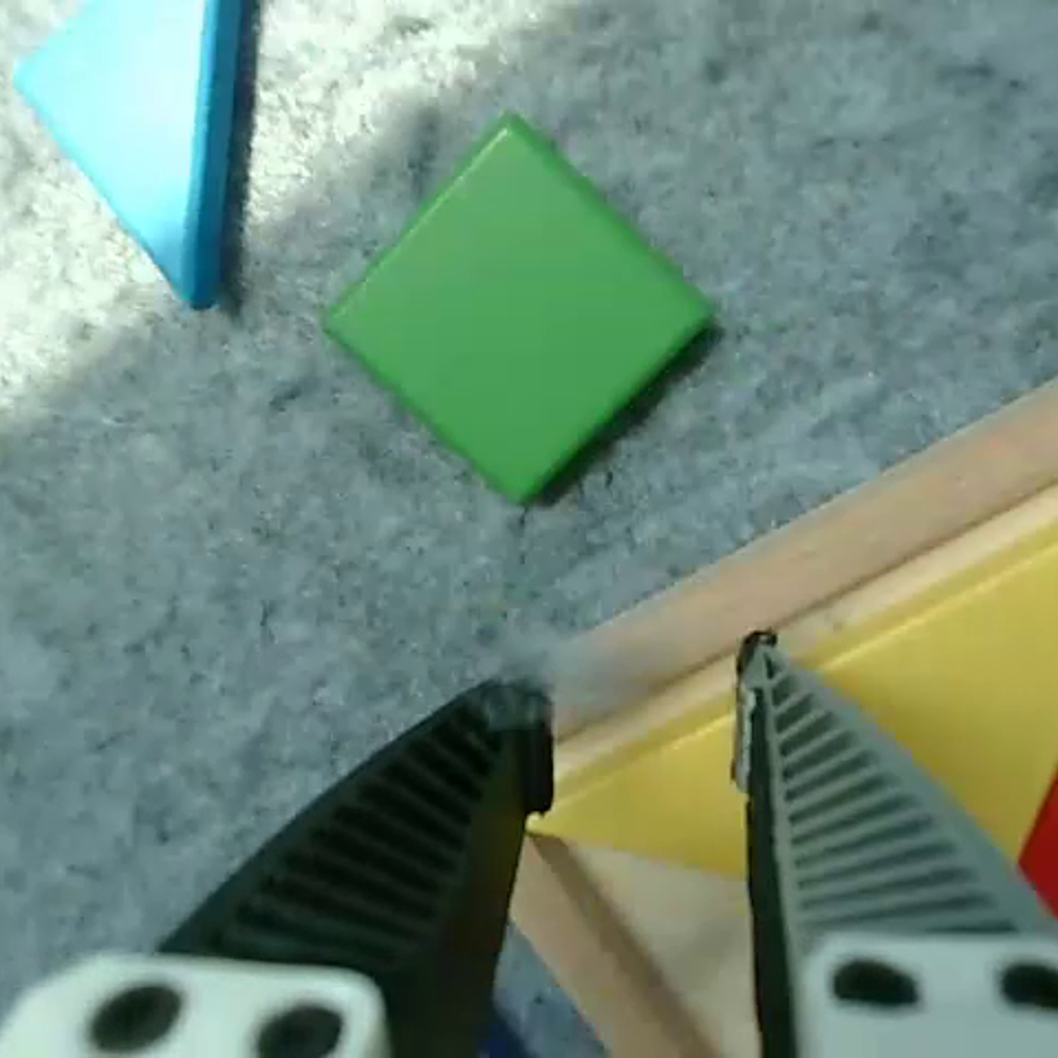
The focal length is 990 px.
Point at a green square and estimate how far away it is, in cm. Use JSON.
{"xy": [516, 314], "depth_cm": 12.1}
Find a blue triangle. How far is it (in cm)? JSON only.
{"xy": [131, 87], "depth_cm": 11.7}
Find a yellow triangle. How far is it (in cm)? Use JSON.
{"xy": [977, 671], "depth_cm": 12.9}
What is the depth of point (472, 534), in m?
0.138
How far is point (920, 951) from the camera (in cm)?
7.1
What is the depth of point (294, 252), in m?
0.129
